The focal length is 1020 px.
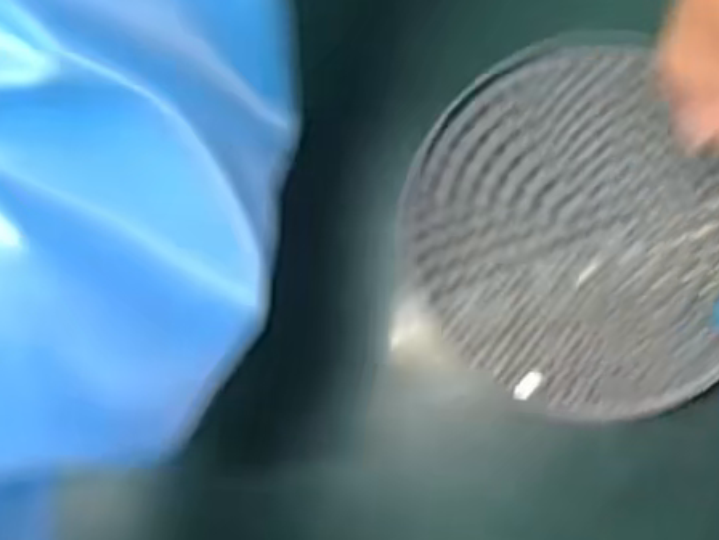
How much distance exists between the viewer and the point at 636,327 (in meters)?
0.313

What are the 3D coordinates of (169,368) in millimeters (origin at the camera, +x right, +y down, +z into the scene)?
(-39, 20, 210)

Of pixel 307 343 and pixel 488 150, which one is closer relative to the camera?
pixel 488 150

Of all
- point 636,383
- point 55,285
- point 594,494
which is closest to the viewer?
point 55,285

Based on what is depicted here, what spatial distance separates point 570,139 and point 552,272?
0.043 meters

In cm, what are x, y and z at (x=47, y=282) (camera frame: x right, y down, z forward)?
(-6.1, 0.2, 20.0)

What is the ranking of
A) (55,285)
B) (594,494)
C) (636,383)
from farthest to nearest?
(594,494), (636,383), (55,285)

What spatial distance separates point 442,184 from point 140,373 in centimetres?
14.9

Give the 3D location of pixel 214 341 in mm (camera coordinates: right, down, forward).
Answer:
(-31, 15, 221)

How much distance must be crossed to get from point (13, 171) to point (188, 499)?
6.93 inches

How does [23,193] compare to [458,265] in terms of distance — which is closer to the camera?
[23,193]

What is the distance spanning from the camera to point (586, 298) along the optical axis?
318 millimetres

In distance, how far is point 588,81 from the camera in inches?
12.72

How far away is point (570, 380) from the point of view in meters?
0.315

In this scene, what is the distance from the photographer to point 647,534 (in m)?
0.339

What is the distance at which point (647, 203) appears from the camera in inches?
12.42

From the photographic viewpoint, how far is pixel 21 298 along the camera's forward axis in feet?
0.641

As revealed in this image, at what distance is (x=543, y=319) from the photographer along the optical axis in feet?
1.045

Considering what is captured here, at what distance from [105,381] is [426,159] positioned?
0.515 feet

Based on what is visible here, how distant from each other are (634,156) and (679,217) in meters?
0.023

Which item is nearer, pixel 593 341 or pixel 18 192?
pixel 18 192

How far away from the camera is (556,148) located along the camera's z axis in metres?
0.322

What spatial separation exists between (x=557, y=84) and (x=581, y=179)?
0.032 metres
